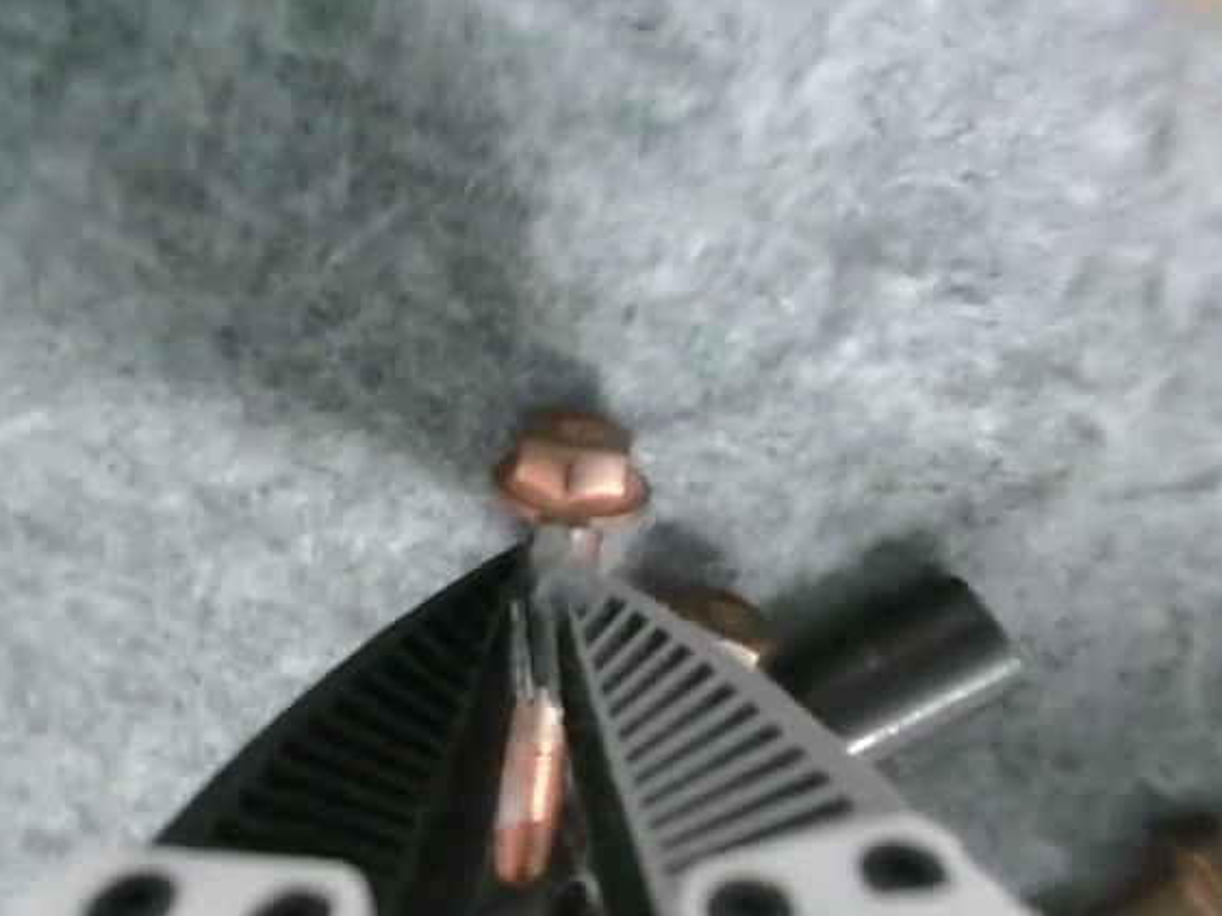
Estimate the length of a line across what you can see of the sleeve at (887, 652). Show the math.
Real span ≈ 2.0 cm
Edge pixels: (860, 600), (929, 730)
Span in pixels = sqrt((929 - 860)^2 + (730 - 600)^2) = 147 px
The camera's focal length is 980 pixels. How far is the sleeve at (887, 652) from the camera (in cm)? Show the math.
Distance = focal length * real span / span in pixels = 980 * 2.0 / 147 = 13.3 cm
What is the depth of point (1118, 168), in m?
0.13
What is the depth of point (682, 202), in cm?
12.4
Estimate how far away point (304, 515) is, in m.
0.13
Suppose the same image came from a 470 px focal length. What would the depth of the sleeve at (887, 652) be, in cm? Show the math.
Distance = focal length * real span / span in pixels = 470 * 2.0 / 147 = 6.4 cm
